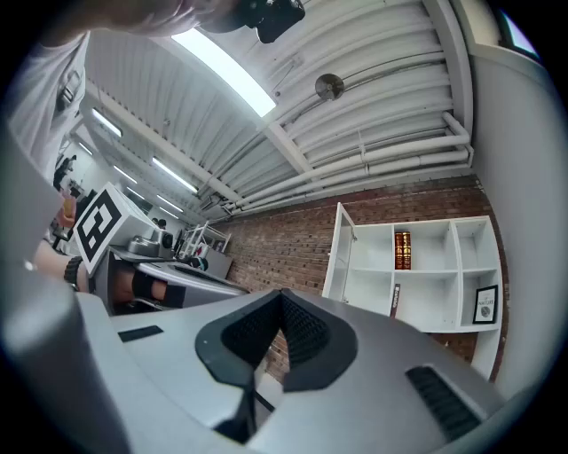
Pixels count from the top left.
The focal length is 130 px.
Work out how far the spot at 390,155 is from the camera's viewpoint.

34.6 inches

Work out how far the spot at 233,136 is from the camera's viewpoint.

65.9 inches

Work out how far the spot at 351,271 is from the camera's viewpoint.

32.0 inches

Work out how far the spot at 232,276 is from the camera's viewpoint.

88.3 inches

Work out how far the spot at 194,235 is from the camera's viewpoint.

115.5 inches

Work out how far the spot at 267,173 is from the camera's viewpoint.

86.6 inches

